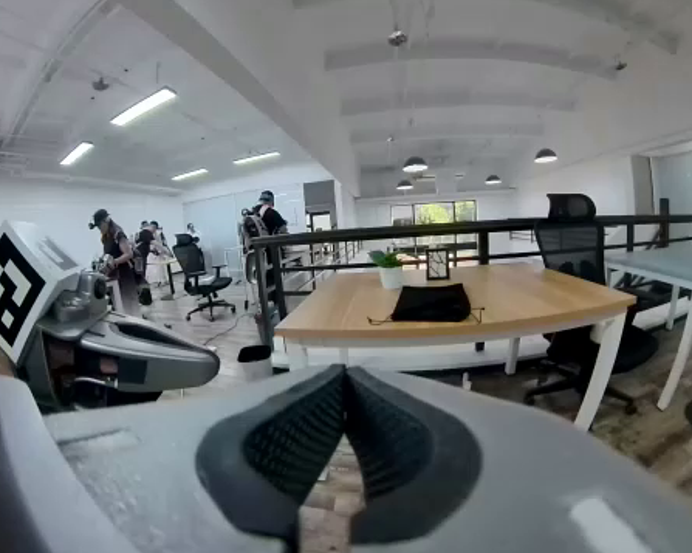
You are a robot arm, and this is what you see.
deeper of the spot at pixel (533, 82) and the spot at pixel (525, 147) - The spot at pixel (525, 147)
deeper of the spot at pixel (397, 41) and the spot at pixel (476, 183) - The spot at pixel (476, 183)
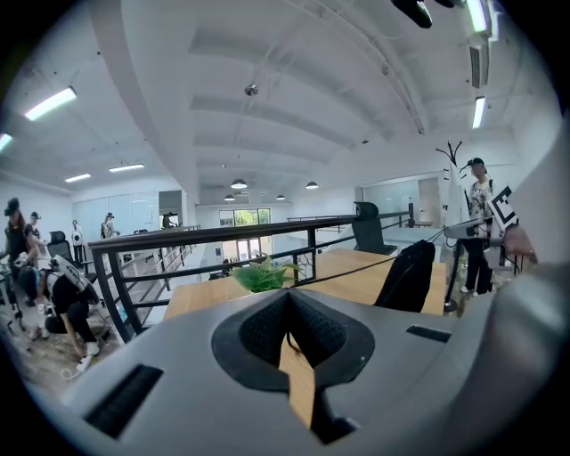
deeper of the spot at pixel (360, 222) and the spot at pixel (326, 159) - The spot at pixel (326, 159)
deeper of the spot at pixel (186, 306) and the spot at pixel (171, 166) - The spot at pixel (171, 166)
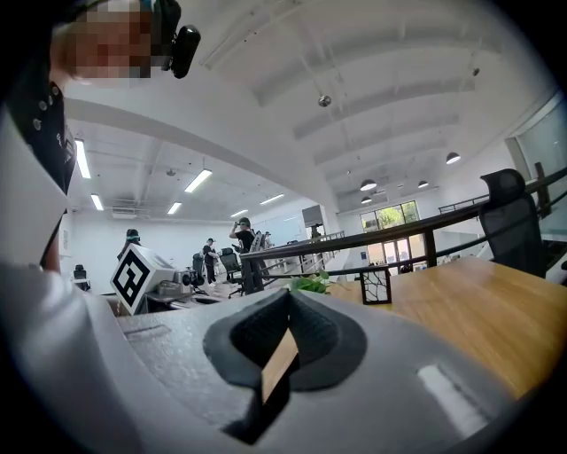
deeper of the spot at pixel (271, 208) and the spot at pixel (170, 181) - The spot at pixel (271, 208)
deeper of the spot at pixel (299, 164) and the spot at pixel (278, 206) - The spot at pixel (278, 206)
